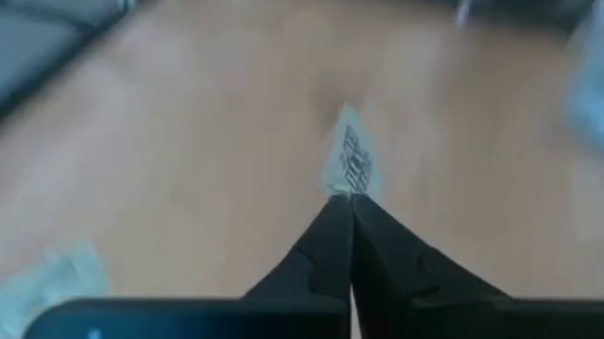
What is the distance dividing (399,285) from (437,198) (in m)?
0.201

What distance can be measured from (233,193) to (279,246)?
0.046m

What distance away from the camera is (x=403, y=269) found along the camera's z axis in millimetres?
69

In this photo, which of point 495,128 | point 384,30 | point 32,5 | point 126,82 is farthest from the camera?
point 32,5

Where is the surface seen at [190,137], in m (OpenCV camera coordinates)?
(-0.077, -0.022, 0.286)

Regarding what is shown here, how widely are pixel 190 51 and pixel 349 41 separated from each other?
0.138 m

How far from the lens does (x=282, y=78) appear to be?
0.329 meters

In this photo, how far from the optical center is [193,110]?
30.4 cm

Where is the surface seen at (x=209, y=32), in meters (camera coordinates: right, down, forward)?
(-0.083, -0.123, 0.371)

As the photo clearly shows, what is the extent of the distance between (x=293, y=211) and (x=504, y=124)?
0.170m

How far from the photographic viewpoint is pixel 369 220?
0.089 m

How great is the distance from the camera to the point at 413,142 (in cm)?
28.6

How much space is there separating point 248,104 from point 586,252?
0.766 feet

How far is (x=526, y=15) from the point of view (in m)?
0.390

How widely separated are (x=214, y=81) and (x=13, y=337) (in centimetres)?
20.6

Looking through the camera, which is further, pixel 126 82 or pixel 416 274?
pixel 126 82

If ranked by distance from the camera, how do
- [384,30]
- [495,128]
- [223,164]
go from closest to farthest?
1. [223,164]
2. [495,128]
3. [384,30]

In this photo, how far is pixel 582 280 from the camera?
0.726 ft

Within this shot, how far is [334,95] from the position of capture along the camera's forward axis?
1.040 ft

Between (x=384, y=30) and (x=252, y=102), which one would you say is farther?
(x=384, y=30)

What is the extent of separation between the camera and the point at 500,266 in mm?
226

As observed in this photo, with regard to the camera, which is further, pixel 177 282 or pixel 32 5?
pixel 32 5

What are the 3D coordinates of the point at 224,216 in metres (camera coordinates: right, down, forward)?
(-0.045, 0.027, 0.244)
